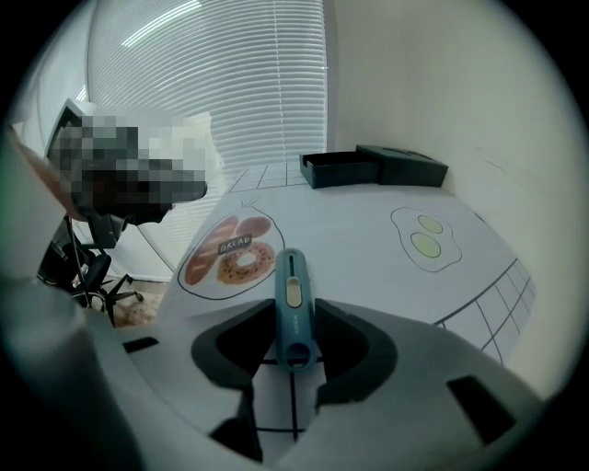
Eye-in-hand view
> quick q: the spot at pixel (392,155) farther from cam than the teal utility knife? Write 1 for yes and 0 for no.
1
